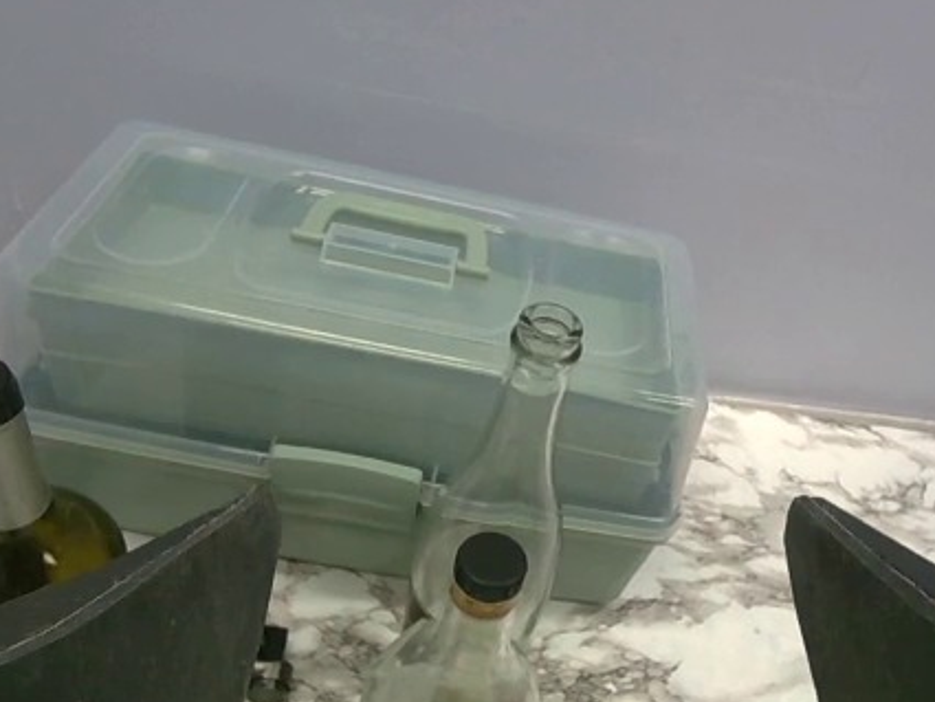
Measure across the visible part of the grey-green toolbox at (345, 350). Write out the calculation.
Physical size ~ 26.7 cm
Edge pixels: (303, 557), (382, 174)
Size in pixels = sqrt((382 - 303)**2 + (557 - 174)**2) = 391 px
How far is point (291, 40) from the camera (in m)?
0.59
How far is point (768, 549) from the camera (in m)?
0.71
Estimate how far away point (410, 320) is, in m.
0.50
